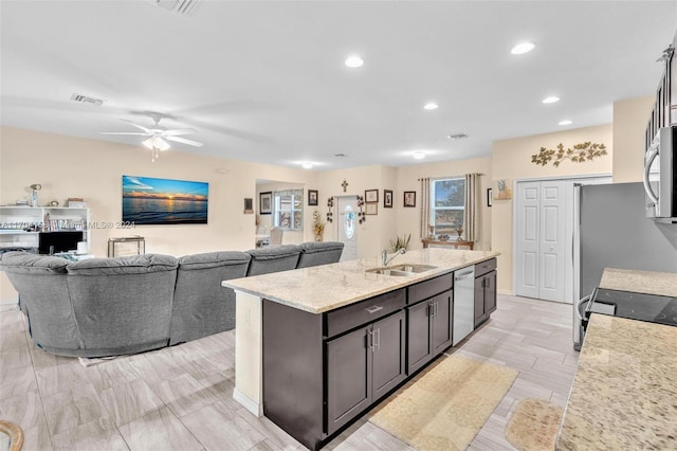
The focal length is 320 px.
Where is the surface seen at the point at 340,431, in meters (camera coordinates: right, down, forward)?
(0.01, 1.28, 1.99)

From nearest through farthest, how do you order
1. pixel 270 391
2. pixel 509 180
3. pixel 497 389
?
1. pixel 270 391
2. pixel 497 389
3. pixel 509 180

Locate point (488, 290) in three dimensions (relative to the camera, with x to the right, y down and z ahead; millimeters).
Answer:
(1855, 806, 3961)

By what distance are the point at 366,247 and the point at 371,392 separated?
5894 mm

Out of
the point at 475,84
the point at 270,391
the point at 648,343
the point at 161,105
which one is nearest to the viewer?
the point at 648,343

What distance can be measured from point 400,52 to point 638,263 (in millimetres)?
2725

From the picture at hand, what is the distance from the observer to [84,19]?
2.12m

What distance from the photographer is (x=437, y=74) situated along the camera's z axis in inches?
115

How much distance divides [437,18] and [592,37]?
121cm

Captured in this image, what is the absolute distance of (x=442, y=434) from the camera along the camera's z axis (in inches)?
78.3

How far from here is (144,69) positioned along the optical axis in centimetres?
280

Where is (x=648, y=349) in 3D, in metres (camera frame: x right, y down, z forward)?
(1.00, 0.40, 1.03)

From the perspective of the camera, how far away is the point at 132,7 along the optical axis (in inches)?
79.0

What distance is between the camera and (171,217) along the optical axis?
628 centimetres

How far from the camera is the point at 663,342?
1093 millimetres

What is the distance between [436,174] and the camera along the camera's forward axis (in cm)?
737

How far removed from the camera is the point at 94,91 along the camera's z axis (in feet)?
10.7

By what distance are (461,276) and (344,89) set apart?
225 centimetres

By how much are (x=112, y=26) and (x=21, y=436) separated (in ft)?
7.91

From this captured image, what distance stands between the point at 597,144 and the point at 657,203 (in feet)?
14.6

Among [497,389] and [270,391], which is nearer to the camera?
[270,391]

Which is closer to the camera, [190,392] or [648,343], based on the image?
[648,343]

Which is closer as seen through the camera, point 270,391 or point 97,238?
point 270,391
